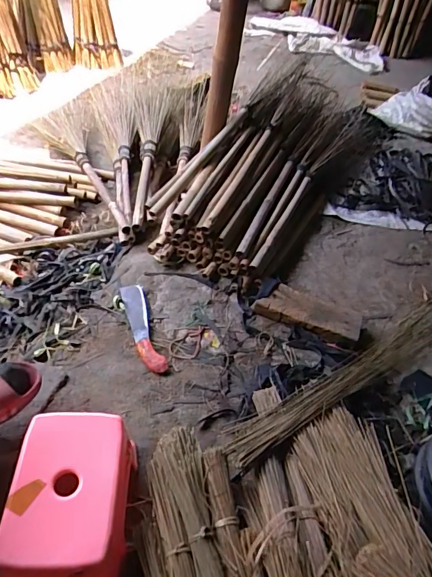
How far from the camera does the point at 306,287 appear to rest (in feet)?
4.22

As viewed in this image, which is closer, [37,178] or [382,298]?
[382,298]

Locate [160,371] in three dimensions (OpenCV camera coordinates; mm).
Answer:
(-140, 208, 1060)

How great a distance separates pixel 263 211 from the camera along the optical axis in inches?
53.42

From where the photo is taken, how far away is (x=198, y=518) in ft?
2.38

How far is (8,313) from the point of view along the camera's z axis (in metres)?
1.20

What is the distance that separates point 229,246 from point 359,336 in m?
0.45

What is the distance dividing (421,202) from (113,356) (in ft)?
4.34

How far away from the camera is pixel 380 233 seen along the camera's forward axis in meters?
1.53

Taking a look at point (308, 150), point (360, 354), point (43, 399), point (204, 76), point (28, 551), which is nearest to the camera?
point (28, 551)

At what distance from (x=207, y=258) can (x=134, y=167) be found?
793 mm

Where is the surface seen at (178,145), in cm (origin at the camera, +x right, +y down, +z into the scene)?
(-16.0, -60.3, 178.3)

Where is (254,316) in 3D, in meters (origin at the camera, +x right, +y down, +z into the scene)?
(0.110, 0.080, 1.212)

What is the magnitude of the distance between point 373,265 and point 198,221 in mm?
618

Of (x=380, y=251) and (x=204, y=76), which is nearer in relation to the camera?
(x=380, y=251)

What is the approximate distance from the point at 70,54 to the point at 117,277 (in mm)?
1566

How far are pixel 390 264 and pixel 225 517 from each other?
101.5 cm

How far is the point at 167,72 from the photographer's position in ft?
8.05

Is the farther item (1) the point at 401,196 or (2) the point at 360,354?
(1) the point at 401,196

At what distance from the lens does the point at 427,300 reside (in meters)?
1.34

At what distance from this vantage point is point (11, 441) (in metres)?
0.90

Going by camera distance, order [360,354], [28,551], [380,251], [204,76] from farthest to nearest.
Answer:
[204,76]
[380,251]
[360,354]
[28,551]

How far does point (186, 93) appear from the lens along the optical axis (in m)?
2.13
